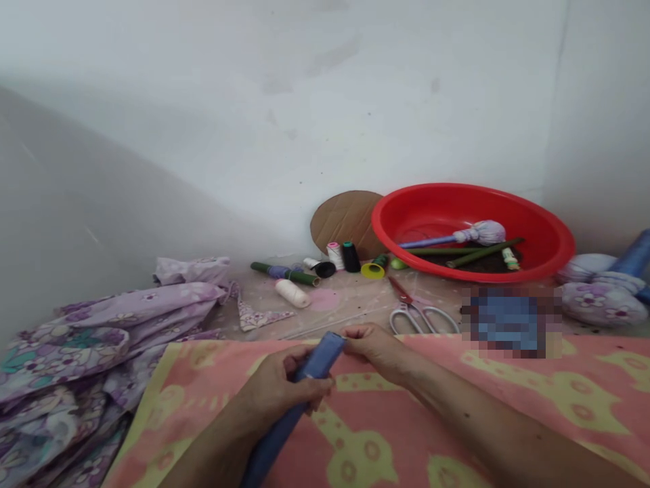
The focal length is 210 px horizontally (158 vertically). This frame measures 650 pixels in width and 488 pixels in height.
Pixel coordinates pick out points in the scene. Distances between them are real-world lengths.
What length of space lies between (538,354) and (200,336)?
0.538 metres

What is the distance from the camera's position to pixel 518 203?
52.2 cm

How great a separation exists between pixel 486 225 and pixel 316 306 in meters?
0.495

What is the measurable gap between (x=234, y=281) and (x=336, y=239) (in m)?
0.357

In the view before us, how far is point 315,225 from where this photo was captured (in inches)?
24.37

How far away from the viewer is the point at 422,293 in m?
0.488

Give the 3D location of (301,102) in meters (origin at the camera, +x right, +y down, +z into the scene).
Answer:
(-0.086, -0.681, 0.754)

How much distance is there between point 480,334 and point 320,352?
0.957ft

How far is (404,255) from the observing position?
446 mm

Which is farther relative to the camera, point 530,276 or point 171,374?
point 530,276

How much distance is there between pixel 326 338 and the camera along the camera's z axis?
0.246m

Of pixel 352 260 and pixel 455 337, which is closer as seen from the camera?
pixel 455 337

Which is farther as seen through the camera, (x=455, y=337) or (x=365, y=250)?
(x=365, y=250)

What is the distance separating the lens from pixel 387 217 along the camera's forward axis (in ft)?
1.853

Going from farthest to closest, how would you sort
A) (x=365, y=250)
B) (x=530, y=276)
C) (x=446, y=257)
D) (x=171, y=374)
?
1. (x=365, y=250)
2. (x=446, y=257)
3. (x=530, y=276)
4. (x=171, y=374)

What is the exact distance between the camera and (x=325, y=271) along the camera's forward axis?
0.626 m

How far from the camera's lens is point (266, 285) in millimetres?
627

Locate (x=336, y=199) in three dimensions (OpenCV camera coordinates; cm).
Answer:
(3.2, -16.7, 60.4)

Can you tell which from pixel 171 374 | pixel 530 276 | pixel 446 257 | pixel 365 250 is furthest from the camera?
pixel 365 250

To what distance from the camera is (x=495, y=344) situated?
0.365 metres

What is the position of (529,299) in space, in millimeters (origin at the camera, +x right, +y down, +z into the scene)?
(334, 122, 366)

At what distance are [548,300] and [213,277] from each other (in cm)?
64.6

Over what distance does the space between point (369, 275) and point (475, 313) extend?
0.246 m
